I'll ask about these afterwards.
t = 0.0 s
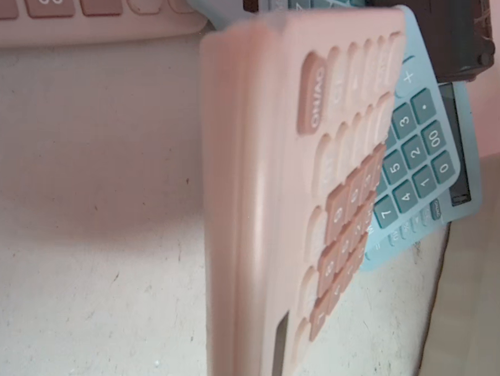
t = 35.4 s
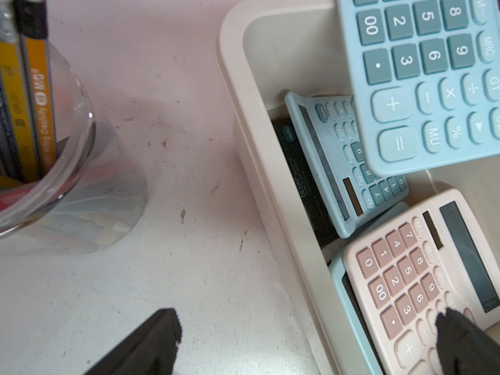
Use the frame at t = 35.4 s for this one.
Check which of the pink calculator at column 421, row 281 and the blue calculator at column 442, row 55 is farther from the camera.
the pink calculator
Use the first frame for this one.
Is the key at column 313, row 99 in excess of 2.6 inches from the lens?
yes
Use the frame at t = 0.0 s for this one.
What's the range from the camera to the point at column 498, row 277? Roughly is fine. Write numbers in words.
thirteen inches
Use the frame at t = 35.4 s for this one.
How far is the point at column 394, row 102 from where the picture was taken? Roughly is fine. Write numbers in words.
six inches
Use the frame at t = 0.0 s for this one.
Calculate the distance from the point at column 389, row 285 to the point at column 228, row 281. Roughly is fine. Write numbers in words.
eleven inches
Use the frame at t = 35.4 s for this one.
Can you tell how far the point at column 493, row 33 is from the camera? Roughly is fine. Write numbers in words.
five inches
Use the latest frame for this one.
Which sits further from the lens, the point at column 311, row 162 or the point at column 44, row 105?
the point at column 311, row 162
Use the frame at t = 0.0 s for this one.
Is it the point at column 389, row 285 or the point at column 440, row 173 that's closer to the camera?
the point at column 440, row 173
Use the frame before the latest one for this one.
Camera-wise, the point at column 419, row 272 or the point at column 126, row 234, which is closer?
the point at column 126, row 234
